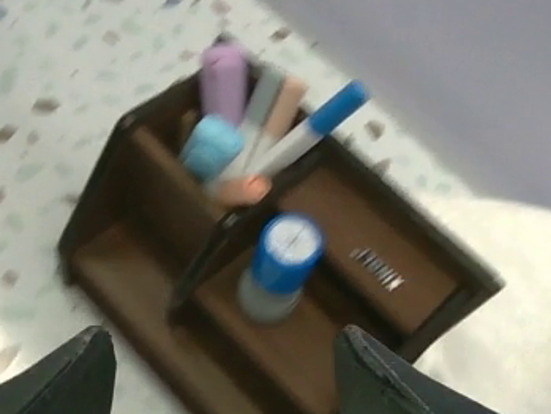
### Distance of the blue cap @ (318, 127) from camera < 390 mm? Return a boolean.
True

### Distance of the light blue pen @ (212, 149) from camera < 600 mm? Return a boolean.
True

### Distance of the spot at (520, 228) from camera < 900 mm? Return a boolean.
True

